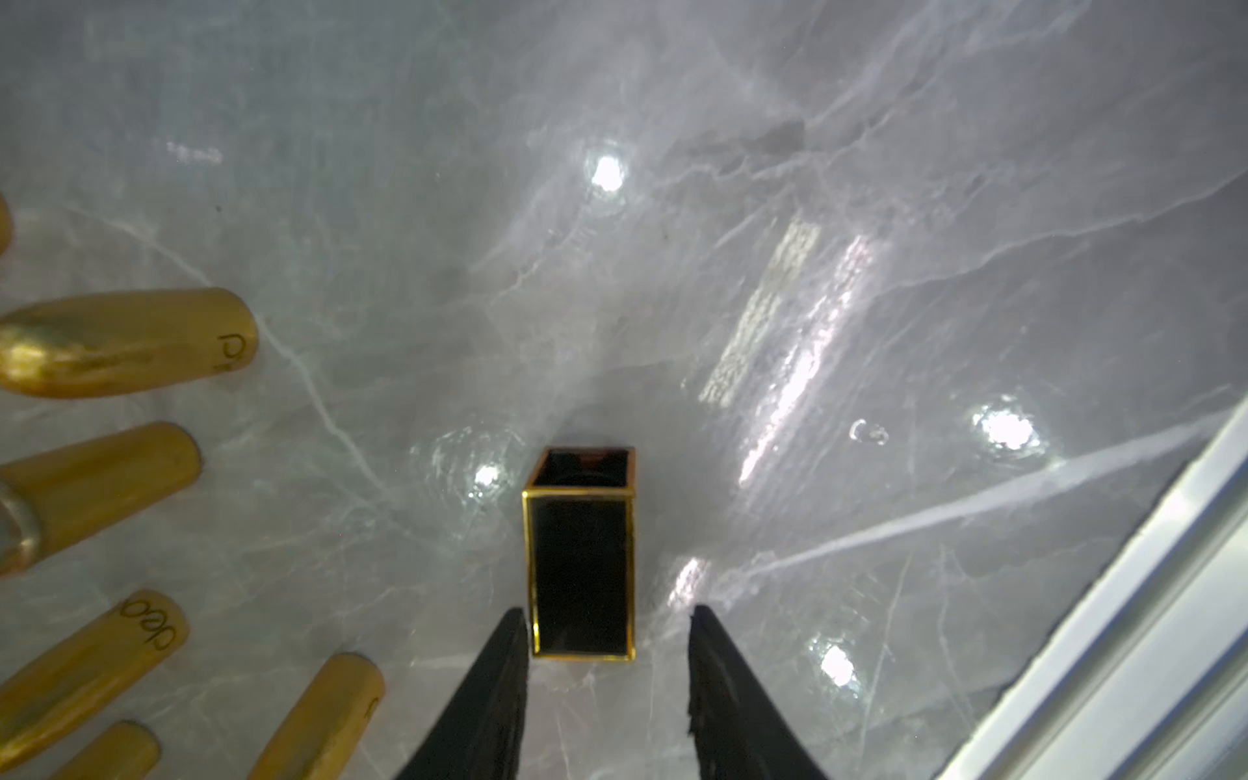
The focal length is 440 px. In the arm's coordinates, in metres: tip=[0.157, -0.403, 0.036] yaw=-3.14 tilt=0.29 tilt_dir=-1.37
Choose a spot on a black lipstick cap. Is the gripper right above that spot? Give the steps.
Black lipstick cap: pixel (580, 575)
Going straight down, the gripper lands at: (611, 629)
Gap right in the image ≈ -0.007 m
Gap up in the image ≈ 0.013 m
Image right, in the arm's axes = (cos(yaw), sin(yaw)) = (cos(-3.14), sin(-3.14)) = (-1.000, -0.002)
Image up, in the arm's axes = (-sin(yaw), cos(yaw)) = (0.002, -1.000)
Move = gap right × image right + gap up × image up = -0.007 × (-1.000, -0.002) + 0.013 × (0.002, -1.000) = (0.007, -0.013) m
Goal = tip + move = (0.157, -0.403) + (0.007, -0.013) = (0.164, -0.416) m
Distance to move = √(0.007² + (-0.013)²) = 0.015 m
Lined up (within 0.02 m)? 0.015 < 0.02, so yes
